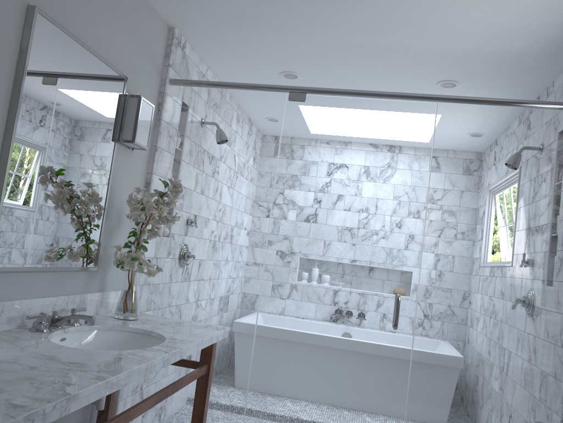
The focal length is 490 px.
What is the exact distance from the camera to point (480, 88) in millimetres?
3249

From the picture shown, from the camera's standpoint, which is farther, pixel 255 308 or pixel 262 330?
pixel 255 308

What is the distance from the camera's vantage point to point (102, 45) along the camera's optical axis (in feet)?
7.45

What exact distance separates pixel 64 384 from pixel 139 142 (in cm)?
149

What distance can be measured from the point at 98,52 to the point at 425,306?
5.38m

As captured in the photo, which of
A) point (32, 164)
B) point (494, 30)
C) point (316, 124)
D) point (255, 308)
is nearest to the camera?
point (32, 164)

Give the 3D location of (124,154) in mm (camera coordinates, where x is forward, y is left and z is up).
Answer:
(2569, 827, 300)

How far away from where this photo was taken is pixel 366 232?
6951mm

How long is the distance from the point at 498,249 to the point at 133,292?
1327 centimetres

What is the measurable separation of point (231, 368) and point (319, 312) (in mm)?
1356

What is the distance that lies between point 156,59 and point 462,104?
5198 mm

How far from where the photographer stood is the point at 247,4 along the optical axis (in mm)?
2528

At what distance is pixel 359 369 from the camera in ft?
17.8

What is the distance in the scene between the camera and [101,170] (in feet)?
7.64

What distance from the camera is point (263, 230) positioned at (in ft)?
23.7

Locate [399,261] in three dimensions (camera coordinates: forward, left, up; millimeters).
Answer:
(6708, -1630, -692)

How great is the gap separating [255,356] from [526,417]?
2.85 metres

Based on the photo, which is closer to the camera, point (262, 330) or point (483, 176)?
point (262, 330)

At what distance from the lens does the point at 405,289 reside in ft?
21.7

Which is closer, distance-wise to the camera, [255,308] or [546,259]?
[546,259]

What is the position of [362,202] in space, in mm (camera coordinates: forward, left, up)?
(7213, -1192, 134)

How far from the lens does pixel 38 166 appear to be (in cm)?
190

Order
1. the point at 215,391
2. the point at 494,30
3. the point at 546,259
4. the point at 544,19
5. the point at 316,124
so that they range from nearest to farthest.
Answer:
the point at 544,19 < the point at 494,30 < the point at 546,259 < the point at 215,391 < the point at 316,124
